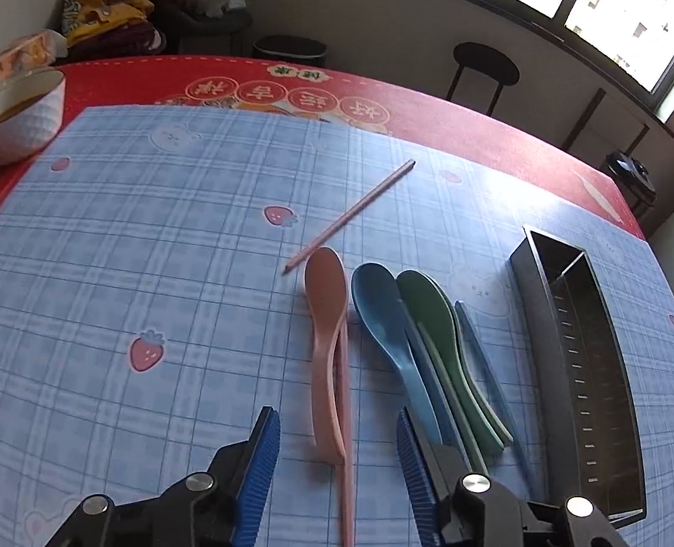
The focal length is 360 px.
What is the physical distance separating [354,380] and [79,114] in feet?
1.599

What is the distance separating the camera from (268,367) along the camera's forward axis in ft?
0.733

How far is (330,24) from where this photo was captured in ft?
3.354

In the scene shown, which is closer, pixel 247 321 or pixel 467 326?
pixel 247 321

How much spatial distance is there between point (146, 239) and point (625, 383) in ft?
1.414

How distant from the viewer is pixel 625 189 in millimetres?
1012

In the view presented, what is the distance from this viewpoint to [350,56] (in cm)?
111.6

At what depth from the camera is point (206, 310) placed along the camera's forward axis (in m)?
0.238

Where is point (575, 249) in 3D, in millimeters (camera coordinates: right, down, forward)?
(257, -35, 329)

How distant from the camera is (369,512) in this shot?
0.585ft

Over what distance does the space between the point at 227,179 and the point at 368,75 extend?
3.543ft

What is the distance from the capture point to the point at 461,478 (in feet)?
0.228

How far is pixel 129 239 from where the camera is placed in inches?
10.24

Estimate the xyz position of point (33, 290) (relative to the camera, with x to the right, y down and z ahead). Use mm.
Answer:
(-242, 3, 212)

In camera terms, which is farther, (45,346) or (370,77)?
(370,77)

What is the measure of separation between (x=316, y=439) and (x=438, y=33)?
1.312 meters

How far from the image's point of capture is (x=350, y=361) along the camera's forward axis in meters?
0.238

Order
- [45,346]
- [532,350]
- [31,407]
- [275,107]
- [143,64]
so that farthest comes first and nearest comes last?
[143,64], [275,107], [532,350], [45,346], [31,407]

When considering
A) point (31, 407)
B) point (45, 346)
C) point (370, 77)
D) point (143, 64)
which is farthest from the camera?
point (370, 77)

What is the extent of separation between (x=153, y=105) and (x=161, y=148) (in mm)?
117

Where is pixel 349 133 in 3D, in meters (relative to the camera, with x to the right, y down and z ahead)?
(0.015, -0.173, 0.419)

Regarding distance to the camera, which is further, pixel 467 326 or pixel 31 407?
pixel 467 326

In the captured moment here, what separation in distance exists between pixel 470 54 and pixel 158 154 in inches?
44.77
